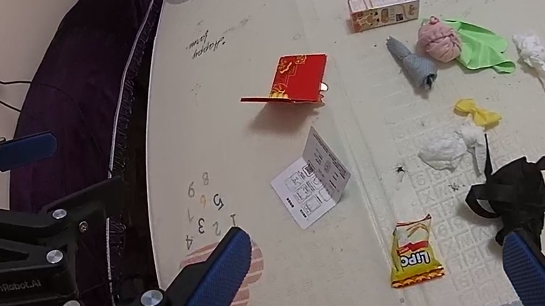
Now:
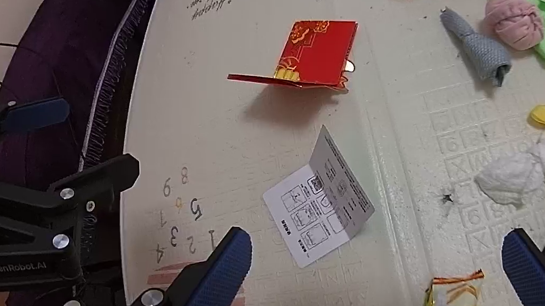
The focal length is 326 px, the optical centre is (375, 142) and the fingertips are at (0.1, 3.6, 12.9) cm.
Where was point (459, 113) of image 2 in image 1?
[403, 111]
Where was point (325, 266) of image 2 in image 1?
[321, 225]
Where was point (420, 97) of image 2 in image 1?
[375, 103]
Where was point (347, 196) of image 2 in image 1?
[331, 171]
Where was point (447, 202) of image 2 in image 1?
[400, 172]
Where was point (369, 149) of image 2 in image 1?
[342, 141]
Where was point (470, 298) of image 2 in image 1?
[423, 232]
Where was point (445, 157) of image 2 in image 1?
[396, 142]
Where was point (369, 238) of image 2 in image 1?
[350, 201]
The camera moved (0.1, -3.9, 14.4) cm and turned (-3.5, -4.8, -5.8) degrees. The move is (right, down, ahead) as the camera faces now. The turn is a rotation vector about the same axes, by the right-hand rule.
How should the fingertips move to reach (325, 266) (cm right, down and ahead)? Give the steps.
Same point in image 1: (321, 225)
Lens distortion: too large to triangulate
Depth by eye ≈ 29.3 cm
Right of the camera ≈ -4.8 cm
Down from the camera ≈ 11.9 cm
From the fingertips = (right, down, depth) - fingertips = (-4.8, 11.9, 29.3) - (0.1, 3.6, 12.9) = (-4.9, 8.3, 16.4) cm
Is that point where the fingertips would close? no
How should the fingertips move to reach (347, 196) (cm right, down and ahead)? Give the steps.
Same point in image 1: (331, 171)
Lens distortion: small
Without the rotation = (331, 171) rotated by (3.5, 4.8, 5.8) degrees = (357, 148)
Shift in y = 148 - 196 = -48 px
Pixels from centre = 148 - 142 = 6 px
Depth = (focal length × move down - pixels from centre × move ahead) / shift = (326 × (-3.9) - 6 × 14.4) / (-48) = (-1271.4 - 86.4) / (-48) = -1357.8 / (-48) = 28.3 cm
Right of the camera = (x - centre x) × depth / focal length = (347 - 375) × 28.3 / 326 = -2.4 cm
Down from the camera = (y - centre y) × depth / focal length = (196 - 142) × 28.3 / 326 = 4.7 cm
From the fingertips = (right, down, depth) - fingertips = (-2.4, 4.7, 28.3) - (0.1, 3.6, 12.9) = (-2.5, 1.1, 15.4) cm
Is that point where the fingertips would close? no
